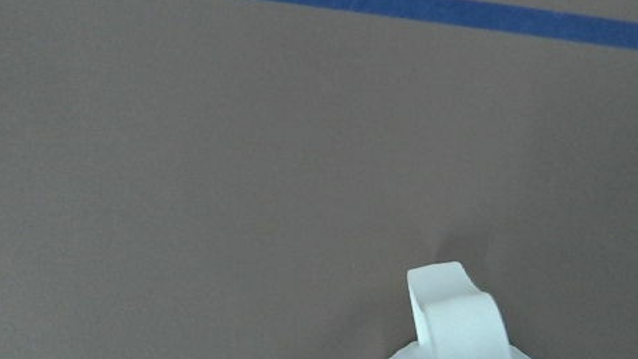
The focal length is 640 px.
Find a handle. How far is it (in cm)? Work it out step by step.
Position in the image: (458, 321)
Edge pixels: (430, 350), (505, 332)
Span in the image = sqrt((505 - 430)^2 + (350 - 332)^2) = 77 px
Physical span ≈ 1.9 cm
Depth = focal length * physical span / span in the image = 640 * 1.9 / 77 = 15.8 cm
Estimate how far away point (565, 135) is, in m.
0.236
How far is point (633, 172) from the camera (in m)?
0.236
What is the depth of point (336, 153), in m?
0.238
